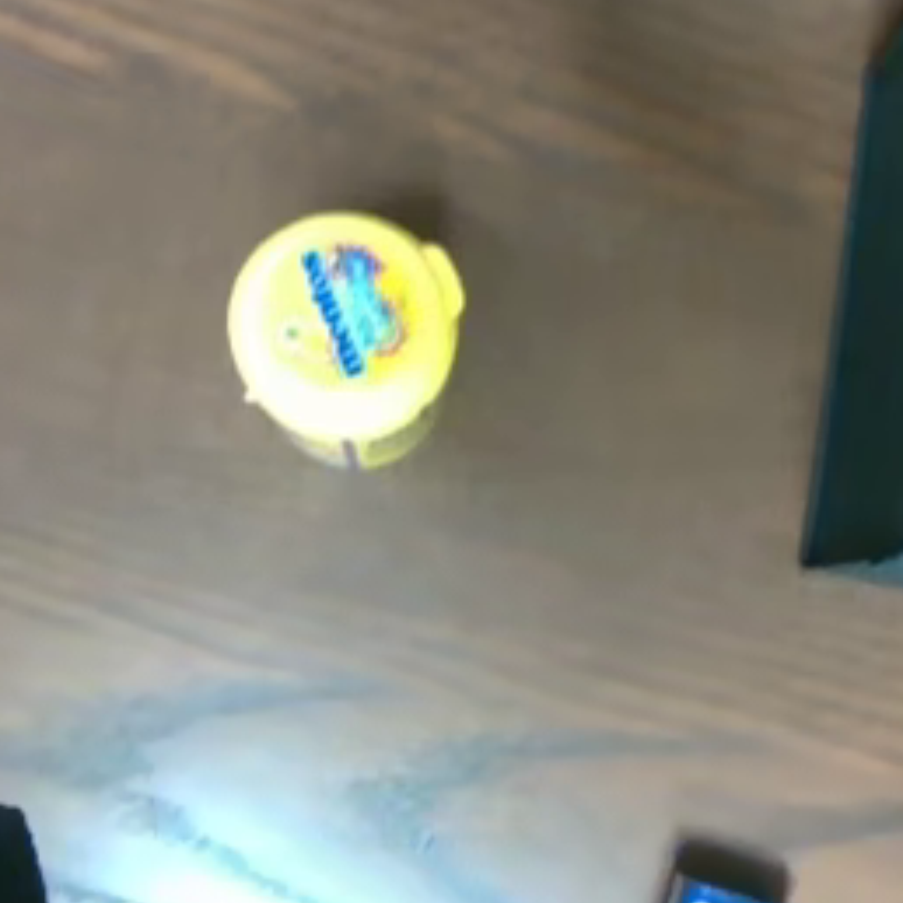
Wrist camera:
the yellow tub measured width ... 5.6cm
